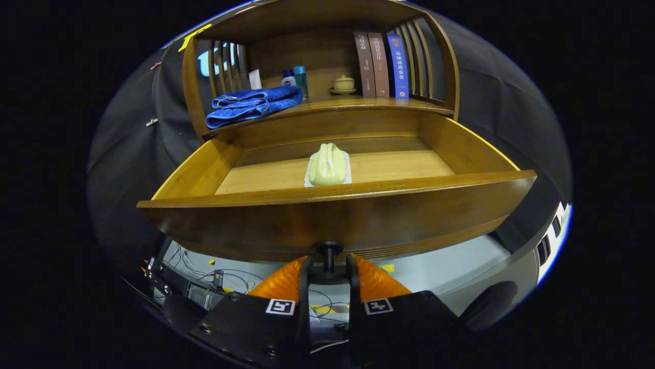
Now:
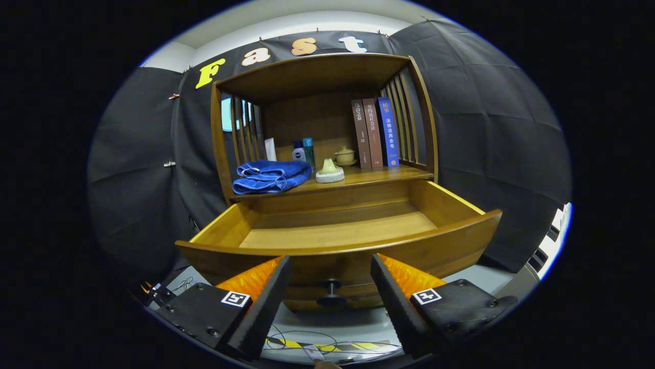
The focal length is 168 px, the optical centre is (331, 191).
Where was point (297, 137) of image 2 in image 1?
[287, 67]
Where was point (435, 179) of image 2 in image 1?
[454, 118]
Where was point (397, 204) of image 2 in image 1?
[405, 138]
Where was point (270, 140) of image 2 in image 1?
[255, 72]
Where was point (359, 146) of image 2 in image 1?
[362, 74]
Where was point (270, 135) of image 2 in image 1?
[255, 68]
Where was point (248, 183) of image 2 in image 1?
[223, 113]
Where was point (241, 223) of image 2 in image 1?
[217, 163]
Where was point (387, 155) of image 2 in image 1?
[395, 86]
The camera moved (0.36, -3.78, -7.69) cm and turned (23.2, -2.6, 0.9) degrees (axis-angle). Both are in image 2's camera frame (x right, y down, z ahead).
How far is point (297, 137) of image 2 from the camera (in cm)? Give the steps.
In image 1: (287, 67)
Lens distortion: too large to triangulate
Depth ≈ 66.8 cm
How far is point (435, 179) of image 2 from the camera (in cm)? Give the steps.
In image 1: (454, 118)
Lens distortion: too large to triangulate
Depth ≈ 35.7 cm
